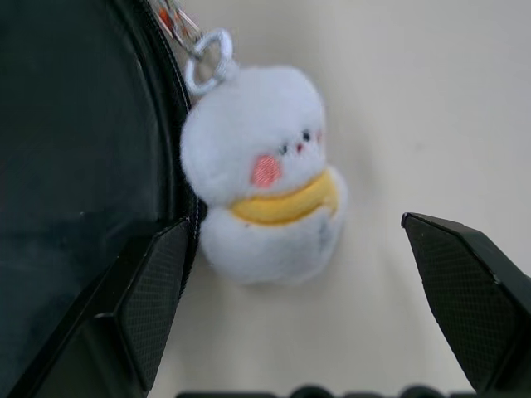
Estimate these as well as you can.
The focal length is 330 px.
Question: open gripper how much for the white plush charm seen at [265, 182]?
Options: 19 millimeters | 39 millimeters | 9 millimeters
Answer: 39 millimeters

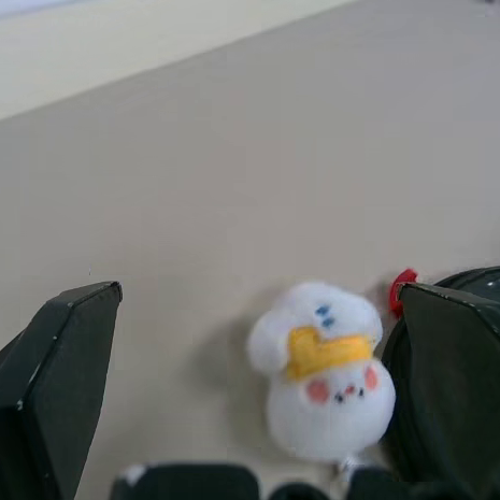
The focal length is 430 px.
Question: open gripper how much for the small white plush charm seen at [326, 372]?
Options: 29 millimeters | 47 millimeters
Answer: 47 millimeters

